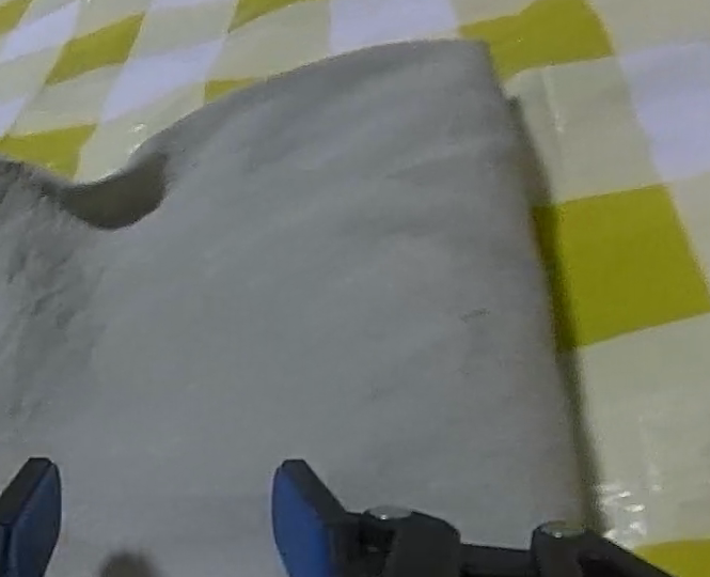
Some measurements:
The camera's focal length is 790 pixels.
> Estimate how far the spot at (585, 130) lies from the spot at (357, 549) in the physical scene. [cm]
Roughly 18.7 cm.
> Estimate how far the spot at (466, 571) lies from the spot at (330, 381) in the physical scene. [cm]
Roughly 9.9 cm.
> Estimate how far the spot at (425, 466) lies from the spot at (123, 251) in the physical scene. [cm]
Roughly 13.3 cm.
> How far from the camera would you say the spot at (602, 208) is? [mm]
Estimated at 228 mm.
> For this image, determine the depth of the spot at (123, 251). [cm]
Its depth is about 25.0 cm.
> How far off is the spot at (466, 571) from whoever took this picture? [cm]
9.2 cm, roughly.
